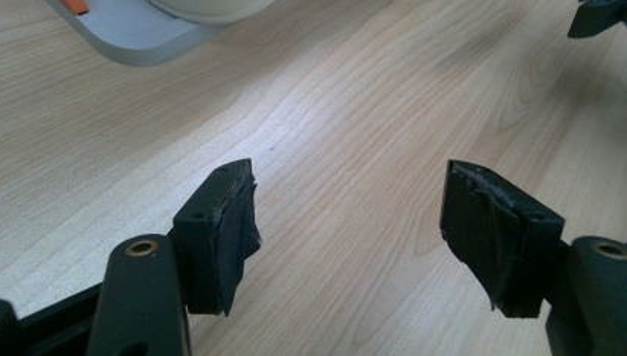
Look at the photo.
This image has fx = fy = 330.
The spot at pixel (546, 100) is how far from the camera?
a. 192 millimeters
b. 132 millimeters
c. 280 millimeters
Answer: c
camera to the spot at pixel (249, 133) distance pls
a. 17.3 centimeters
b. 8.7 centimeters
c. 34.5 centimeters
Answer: a
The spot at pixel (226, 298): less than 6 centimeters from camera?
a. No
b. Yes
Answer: a
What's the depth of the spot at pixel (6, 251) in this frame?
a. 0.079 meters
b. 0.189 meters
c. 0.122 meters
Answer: c
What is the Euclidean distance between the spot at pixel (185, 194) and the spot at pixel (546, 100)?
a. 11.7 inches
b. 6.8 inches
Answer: a
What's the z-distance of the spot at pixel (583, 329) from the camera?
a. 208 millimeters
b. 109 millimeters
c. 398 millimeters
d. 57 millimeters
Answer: d
